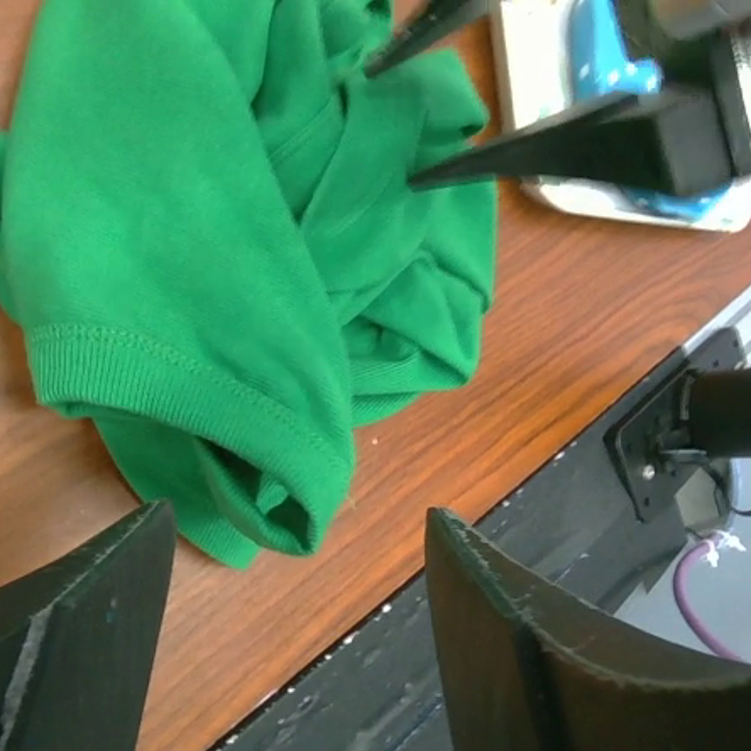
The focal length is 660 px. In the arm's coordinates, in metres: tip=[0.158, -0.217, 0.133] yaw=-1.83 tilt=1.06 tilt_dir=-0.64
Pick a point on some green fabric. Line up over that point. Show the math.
Green fabric: pixel (197, 227)
Spot straight below the gripper: (125, 502)
Offset right in the picture ≈ -0.001 m
Offset up in the picture ≈ 0.088 m
Picture right, in the arm's axes = (cos(yaw), sin(yaw)) = (cos(-1.83), sin(-1.83)) = (-0.256, -0.967)
Picture up, in the arm's axes = (-sin(yaw), cos(yaw)) = (0.967, -0.256)
Move = offset right × picture right + offset up × picture up = -0.001 × (-0.256, -0.967) + 0.088 × (0.967, -0.256) = (0.085, -0.022) m
New position = tip + move = (0.158, -0.217) + (0.085, -0.022) = (0.243, -0.239) m
Length of the move = √(0.085² + (-0.022)²) = 0.088 m
Already lined up (within 0.02 m)? 0.088 ≥ 0.02, so no
